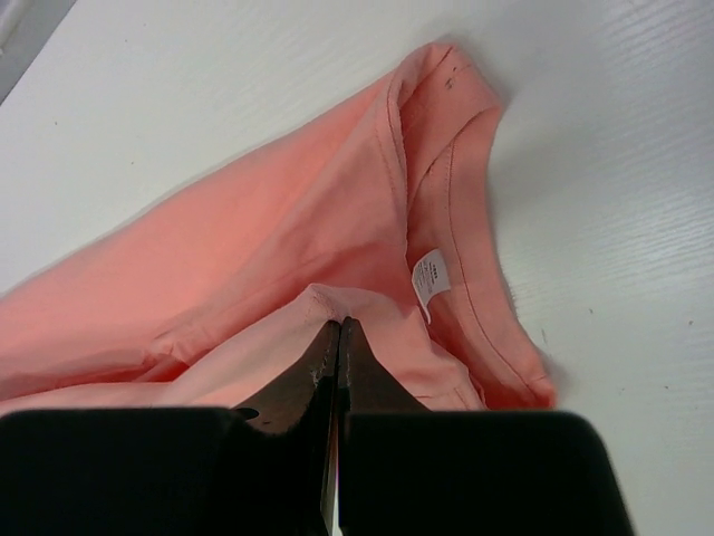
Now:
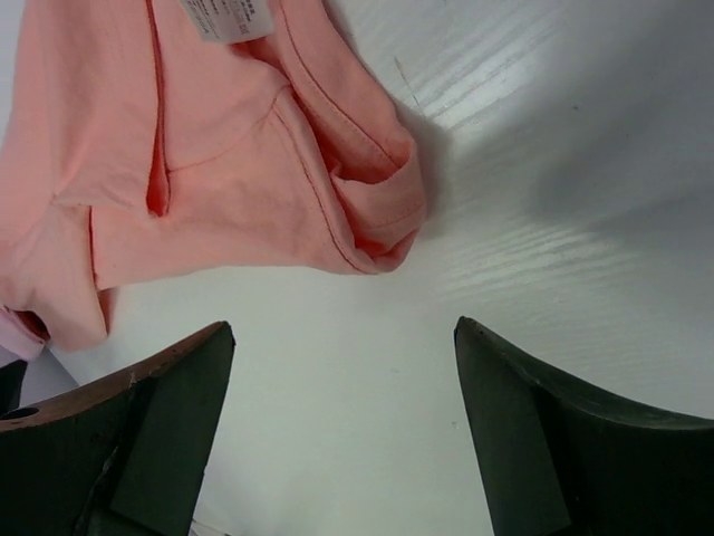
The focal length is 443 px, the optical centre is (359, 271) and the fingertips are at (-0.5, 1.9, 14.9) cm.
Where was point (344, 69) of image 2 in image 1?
[508, 332]
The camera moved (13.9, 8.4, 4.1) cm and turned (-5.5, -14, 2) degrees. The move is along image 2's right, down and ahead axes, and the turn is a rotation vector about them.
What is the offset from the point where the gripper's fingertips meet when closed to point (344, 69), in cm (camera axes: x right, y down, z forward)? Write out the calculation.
In image 1: (508, 332)
Lens distortion: small
With the camera's turn undone = (508, 332) rotated by (5.5, 14, -2) degrees = (642, 286)
Shift in x = 642 - 344 = 298 px
Pixels from centre = 642 - 359 = 283 px
Depth = (focal length × move right - pixels from centre × move ahead) / shift = (443 × 13.9 - 283 × 4.1) / 298 = (6157.7 - 1160.3) / 298 = 4997.4 / 298 = 16.8 cm
Right of the camera = (x - centre x) × depth / focal length = (344 - 359) × 16.8 / 443 = -0.6 cm
Down from the camera = (y - centre y) × depth / focal length = (69 - 271) × 16.8 / 443 = -7.7 cm
Offset = (right, down, depth) - fingertips = (-0.6, -7.7, 16.8) - (-0.5, 1.9, 14.9) = (-0.1, -9.6, 1.9) cm
Is that point where the fingertips would close? no
